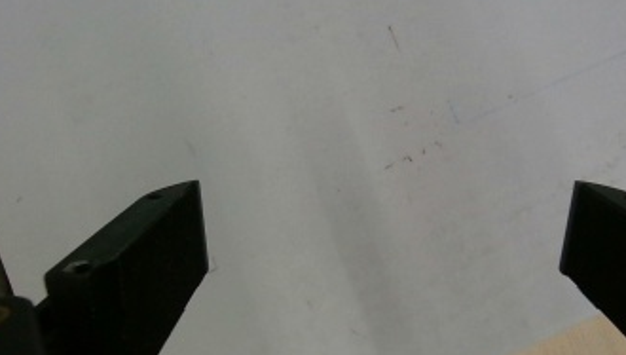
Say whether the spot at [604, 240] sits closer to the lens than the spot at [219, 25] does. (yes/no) yes
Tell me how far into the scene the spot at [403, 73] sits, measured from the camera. It's about 219 millimeters away.
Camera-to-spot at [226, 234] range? 219 millimeters from the camera.
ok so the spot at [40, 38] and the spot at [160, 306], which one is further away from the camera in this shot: The spot at [40, 38] is the farther one.
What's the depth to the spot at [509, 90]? Estimated at 214 millimeters.
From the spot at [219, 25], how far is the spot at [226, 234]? I get 113 millimeters.
